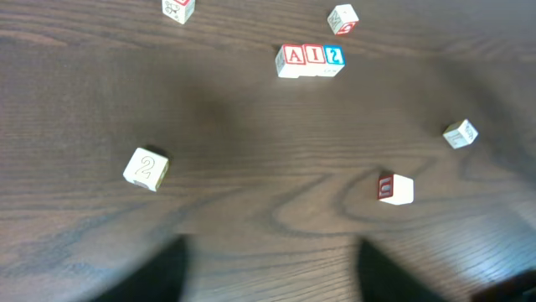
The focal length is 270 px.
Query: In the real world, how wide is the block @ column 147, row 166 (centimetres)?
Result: 3.4 centimetres
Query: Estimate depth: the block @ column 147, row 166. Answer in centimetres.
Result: 25.4 centimetres
